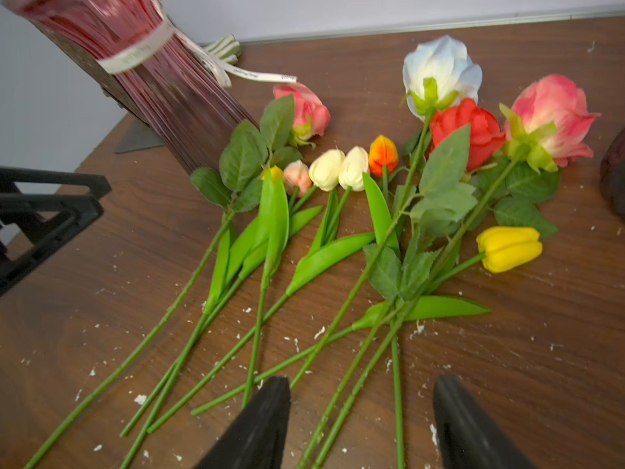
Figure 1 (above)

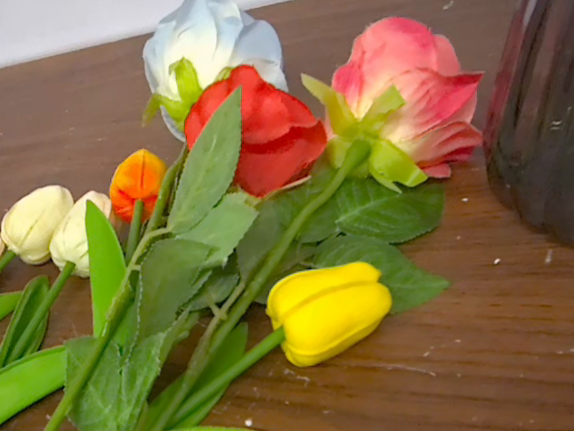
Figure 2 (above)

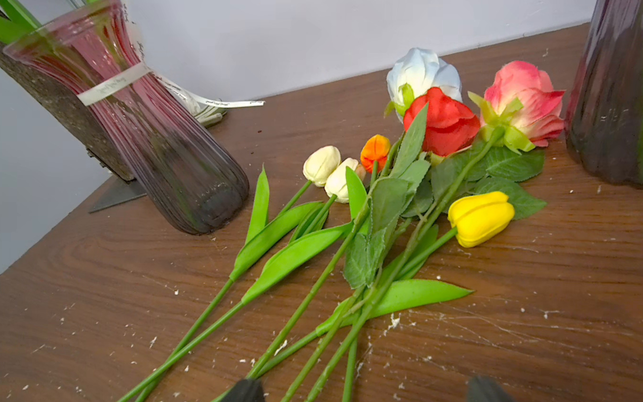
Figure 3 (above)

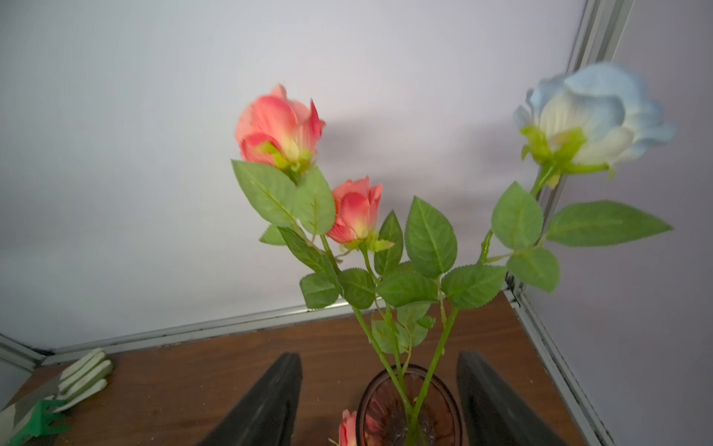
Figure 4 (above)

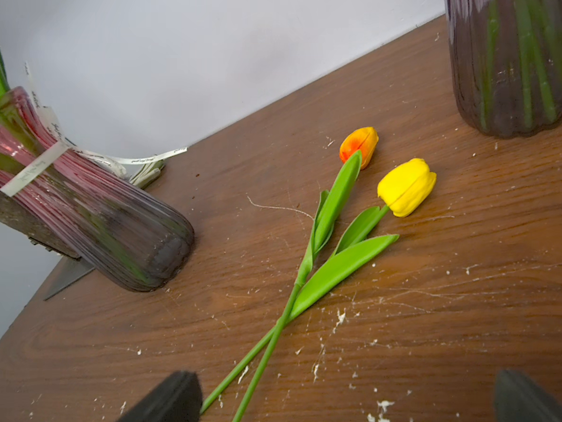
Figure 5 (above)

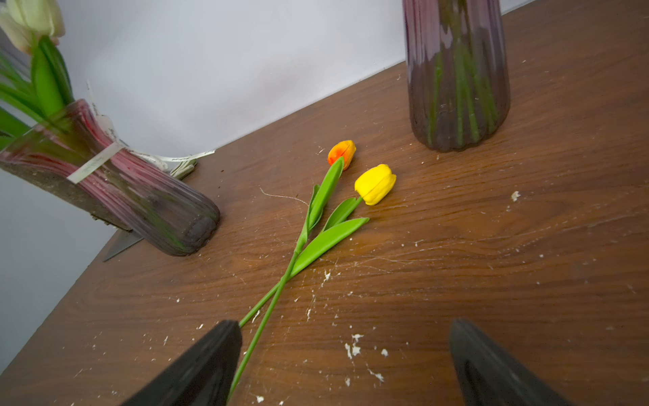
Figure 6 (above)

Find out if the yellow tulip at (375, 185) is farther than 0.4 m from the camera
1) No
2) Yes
1)
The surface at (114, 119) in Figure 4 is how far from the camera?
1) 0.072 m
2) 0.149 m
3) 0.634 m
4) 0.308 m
4)
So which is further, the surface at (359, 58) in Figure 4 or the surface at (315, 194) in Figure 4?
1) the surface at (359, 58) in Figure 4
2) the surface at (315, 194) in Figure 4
1)
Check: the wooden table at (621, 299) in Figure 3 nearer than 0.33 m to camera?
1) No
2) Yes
2)
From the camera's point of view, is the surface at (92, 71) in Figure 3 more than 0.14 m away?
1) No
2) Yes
2)
